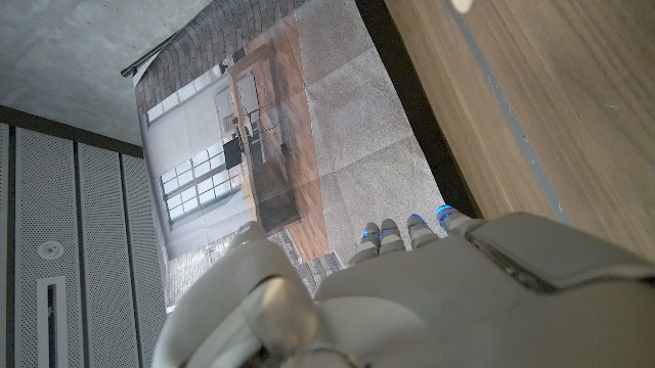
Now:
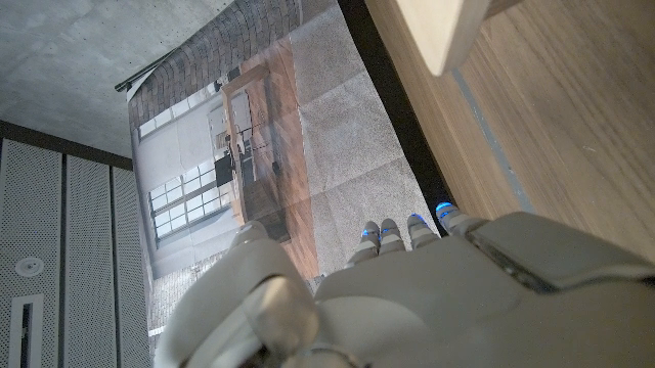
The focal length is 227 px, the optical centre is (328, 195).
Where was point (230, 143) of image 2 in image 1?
[238, 126]
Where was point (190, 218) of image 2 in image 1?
[202, 200]
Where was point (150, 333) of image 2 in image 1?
[169, 310]
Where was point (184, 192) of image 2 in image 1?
[195, 175]
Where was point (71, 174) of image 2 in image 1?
[82, 161]
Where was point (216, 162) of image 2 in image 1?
[225, 144]
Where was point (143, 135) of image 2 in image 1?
[151, 120]
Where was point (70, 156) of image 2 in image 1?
[81, 144]
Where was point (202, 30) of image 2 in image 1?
[205, 10]
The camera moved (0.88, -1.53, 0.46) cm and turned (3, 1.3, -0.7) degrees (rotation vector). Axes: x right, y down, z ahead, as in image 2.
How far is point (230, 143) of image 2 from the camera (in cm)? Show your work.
Same point in image 1: (238, 126)
Lens distortion: small
Corrected for the turn = (238, 126) rotated by (-3, -1.3, 0.7) degrees = (234, 137)
Parallax in y = 137 - 143 = -6 px, too small to triangulate
Depth: about 65.1 cm
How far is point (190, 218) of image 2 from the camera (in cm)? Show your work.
Same point in image 1: (202, 200)
Lens distortion: small
Corrected for the turn = (202, 200) rotated by (-3, -1.3, 0.7) degrees = (195, 210)
Parallax in y = 210 - 218 = -8 px, too small to triangulate
Depth: about 64.4 cm
